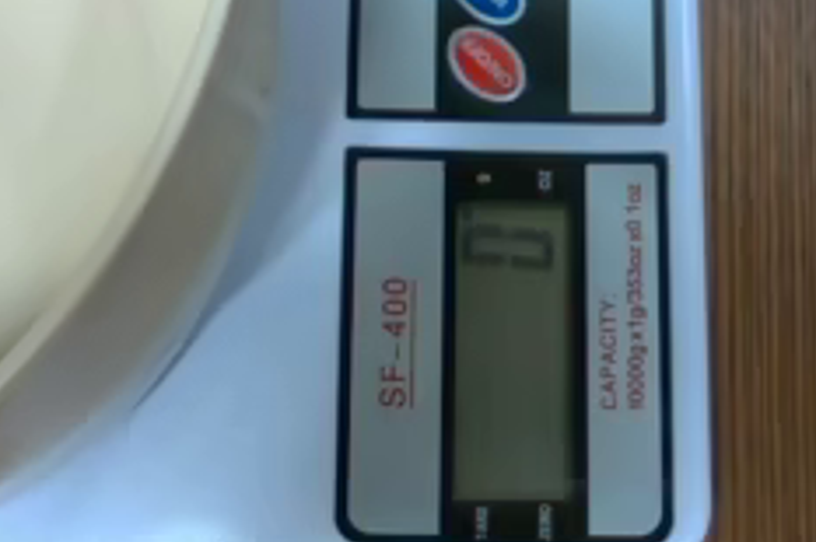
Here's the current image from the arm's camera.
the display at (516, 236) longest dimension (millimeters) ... 52
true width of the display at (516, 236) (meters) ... 0.02
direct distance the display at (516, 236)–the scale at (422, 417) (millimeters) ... 35
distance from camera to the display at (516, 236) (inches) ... 8
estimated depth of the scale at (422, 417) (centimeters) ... 19
